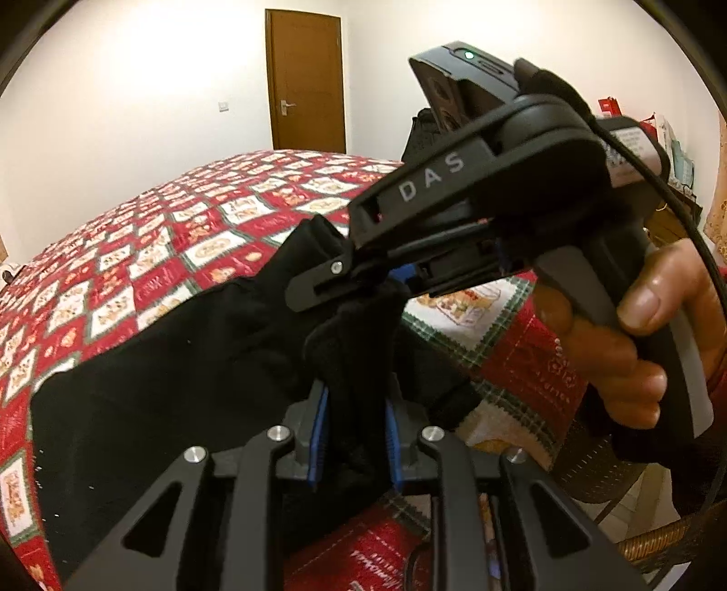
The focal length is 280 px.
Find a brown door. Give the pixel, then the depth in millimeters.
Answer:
(307, 82), 1970 millimeters

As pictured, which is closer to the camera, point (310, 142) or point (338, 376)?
point (338, 376)

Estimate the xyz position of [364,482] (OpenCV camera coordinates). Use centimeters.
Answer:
(0.4, 7.6, 10.6)

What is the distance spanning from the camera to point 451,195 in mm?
61

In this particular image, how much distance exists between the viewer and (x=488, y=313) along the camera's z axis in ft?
0.611

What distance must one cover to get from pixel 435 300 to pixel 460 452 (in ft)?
0.496

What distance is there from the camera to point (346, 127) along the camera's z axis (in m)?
2.551

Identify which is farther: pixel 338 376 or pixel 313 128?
pixel 313 128

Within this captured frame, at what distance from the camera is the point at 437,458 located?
0.216ft

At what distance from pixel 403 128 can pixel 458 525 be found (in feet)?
9.076

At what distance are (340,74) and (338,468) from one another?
10.632ft

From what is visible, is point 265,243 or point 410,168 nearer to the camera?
point 410,168

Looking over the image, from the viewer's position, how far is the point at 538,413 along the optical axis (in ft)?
0.435

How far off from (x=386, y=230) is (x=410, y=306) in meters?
0.137

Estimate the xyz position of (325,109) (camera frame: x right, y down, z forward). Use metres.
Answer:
(-0.309, -2.027, 2.275)

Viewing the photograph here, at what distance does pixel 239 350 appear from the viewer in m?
0.138

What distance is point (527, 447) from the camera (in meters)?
0.122

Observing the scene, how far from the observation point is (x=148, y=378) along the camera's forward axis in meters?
0.122
